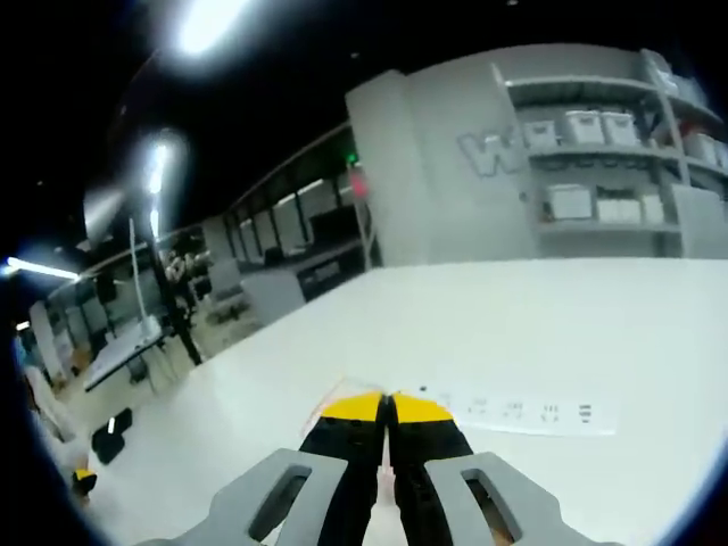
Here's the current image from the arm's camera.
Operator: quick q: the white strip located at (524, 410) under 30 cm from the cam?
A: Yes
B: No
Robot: A
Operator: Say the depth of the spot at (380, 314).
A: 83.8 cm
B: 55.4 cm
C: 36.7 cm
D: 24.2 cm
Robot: B
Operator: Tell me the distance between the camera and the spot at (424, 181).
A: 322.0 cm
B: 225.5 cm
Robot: B
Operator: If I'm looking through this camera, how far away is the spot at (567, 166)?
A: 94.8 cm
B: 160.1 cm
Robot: B
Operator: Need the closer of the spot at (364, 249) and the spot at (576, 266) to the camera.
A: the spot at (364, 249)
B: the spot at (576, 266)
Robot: B
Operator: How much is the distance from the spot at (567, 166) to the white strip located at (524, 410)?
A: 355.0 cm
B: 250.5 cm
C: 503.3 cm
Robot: B
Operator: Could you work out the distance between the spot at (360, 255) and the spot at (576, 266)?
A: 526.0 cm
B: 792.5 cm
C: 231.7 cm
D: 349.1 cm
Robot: C
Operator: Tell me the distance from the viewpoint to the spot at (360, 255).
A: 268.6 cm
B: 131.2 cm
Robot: A
